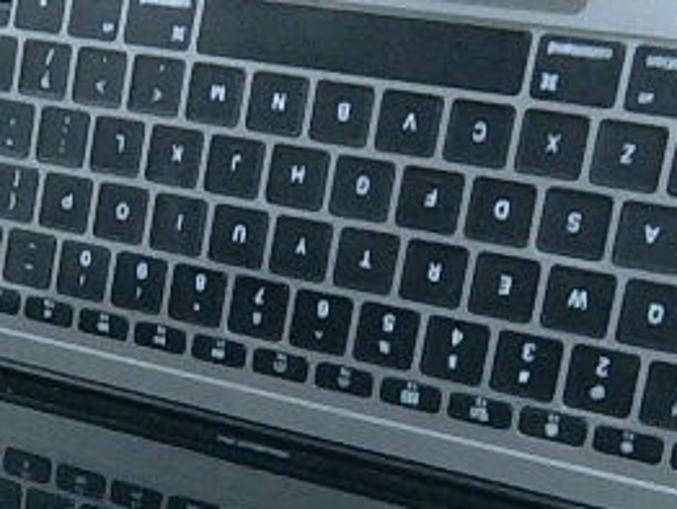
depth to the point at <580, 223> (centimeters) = 30.5
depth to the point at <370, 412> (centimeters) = 32.1
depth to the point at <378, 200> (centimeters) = 32.3
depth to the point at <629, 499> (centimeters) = 29.8
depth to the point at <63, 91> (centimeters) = 35.7
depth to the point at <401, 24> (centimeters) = 32.3
